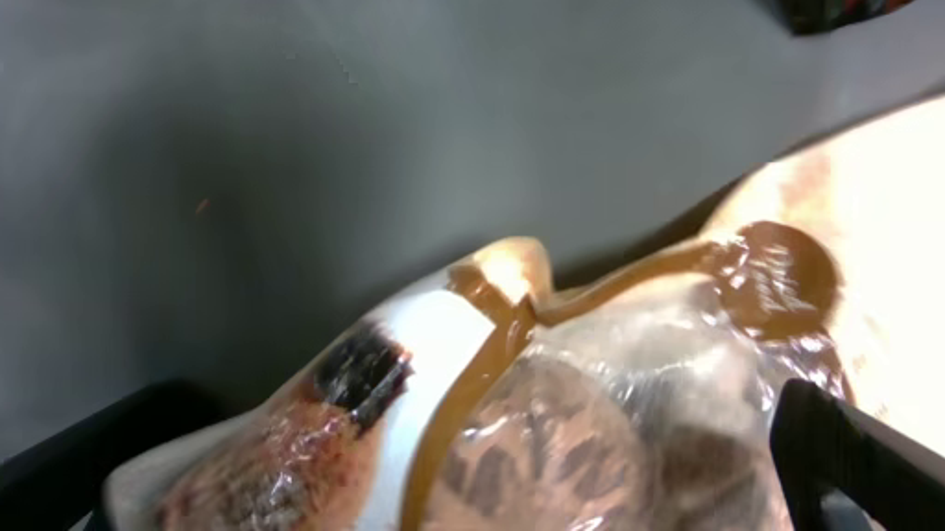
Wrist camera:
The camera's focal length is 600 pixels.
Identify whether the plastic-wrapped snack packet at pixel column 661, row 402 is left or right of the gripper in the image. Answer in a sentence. It's right for the plastic-wrapped snack packet at pixel column 661, row 402.
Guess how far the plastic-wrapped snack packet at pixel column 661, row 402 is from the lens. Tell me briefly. Maybe 99 millimeters.
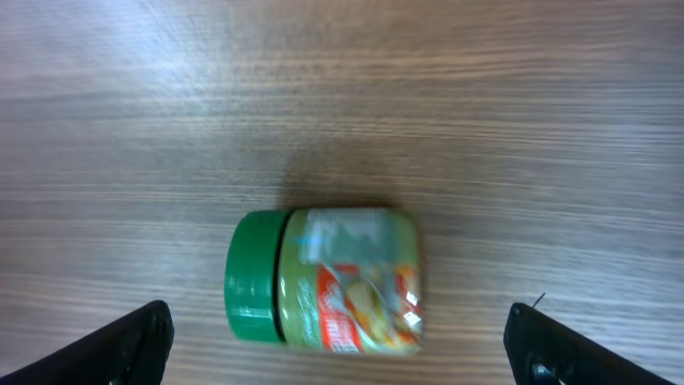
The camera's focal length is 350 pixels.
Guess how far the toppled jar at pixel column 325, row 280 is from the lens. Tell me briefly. Maybe 145 millimeters.
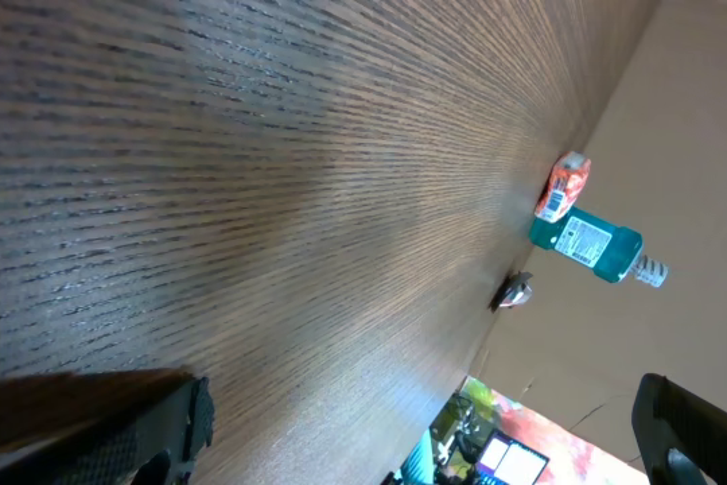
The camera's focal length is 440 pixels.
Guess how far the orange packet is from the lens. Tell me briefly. Maybe 461 millimeters.
